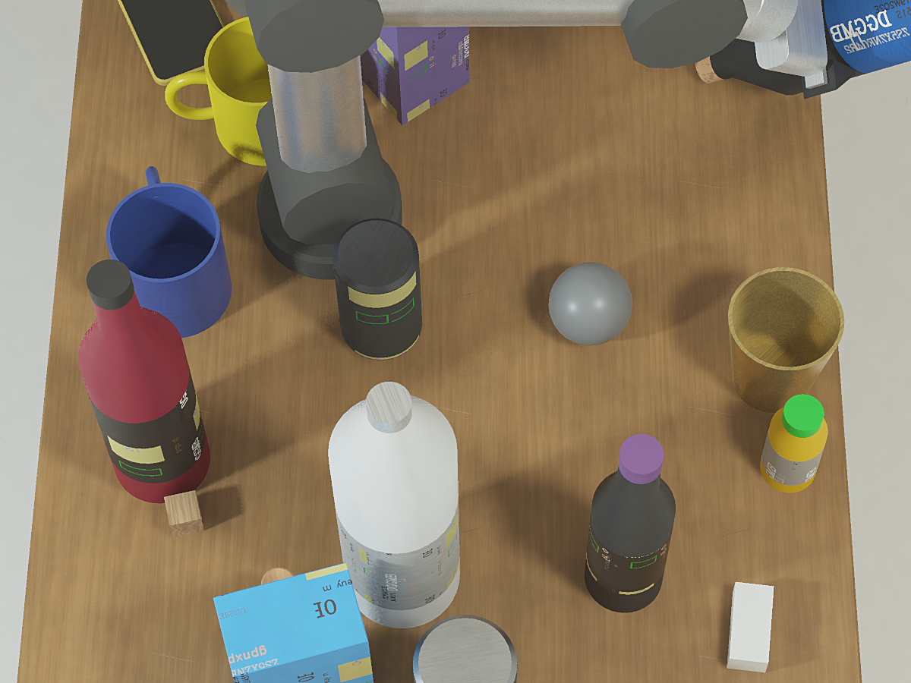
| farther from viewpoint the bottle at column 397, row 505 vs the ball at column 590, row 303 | The ball. |
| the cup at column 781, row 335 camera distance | 1.89 m. |
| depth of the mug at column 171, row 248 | 1.95 m. |
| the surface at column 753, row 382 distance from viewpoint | 1.83 m. |
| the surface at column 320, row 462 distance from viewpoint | 1.87 m. |
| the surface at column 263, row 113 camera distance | 1.88 m. |
